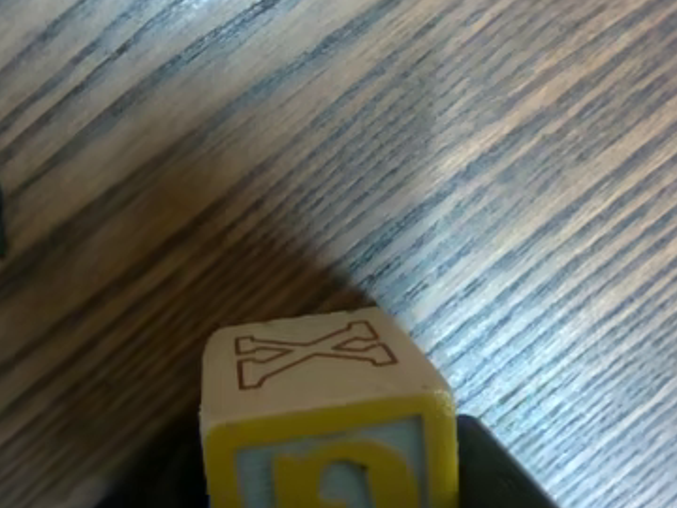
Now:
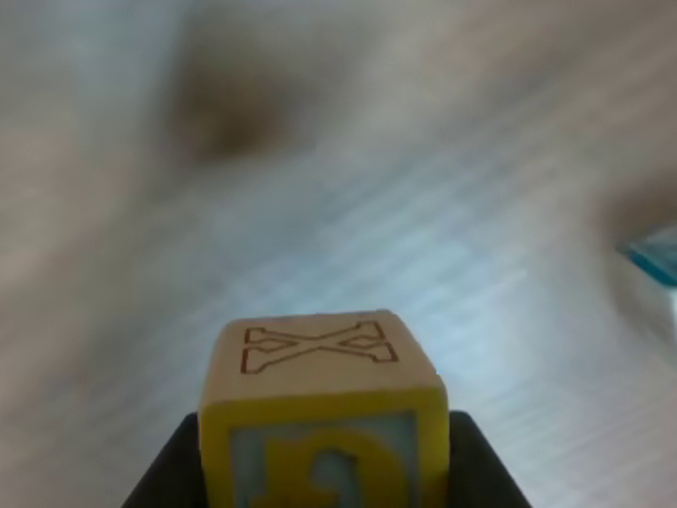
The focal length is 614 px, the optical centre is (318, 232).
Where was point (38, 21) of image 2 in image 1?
out of view
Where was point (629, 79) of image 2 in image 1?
out of view
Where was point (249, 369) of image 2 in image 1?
on the gripper
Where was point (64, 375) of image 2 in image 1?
out of view
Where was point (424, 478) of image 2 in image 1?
on the gripper
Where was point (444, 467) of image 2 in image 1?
on the gripper
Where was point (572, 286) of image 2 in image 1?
out of view
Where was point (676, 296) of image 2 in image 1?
out of view
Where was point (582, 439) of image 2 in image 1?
out of view
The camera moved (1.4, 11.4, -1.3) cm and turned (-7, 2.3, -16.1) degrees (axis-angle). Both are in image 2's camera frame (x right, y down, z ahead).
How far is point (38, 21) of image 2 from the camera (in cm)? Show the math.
Same point in image 1: out of view, so can't triangulate
Depth by eye ≈ 13.2 cm
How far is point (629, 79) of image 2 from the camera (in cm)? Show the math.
Same point in image 1: out of view, so can't triangulate
Depth by eye ≈ 15.2 cm
